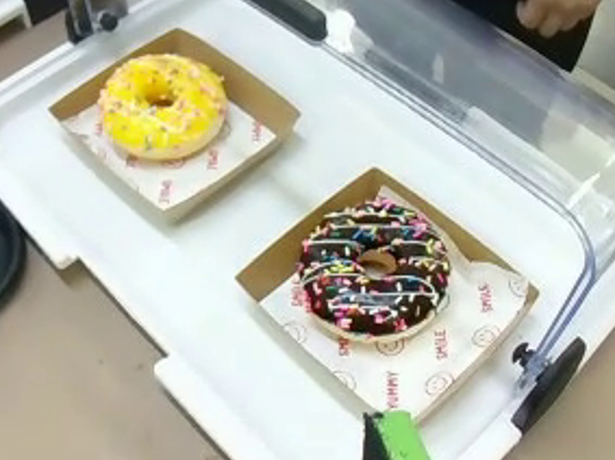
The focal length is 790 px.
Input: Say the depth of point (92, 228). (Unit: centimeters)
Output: 52.5cm
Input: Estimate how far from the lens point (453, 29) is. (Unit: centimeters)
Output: 38.2cm
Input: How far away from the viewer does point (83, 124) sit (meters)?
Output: 0.570m
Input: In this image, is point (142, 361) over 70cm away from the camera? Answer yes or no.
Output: No
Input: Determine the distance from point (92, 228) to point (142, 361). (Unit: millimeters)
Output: 104mm
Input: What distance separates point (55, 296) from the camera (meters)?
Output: 0.505m
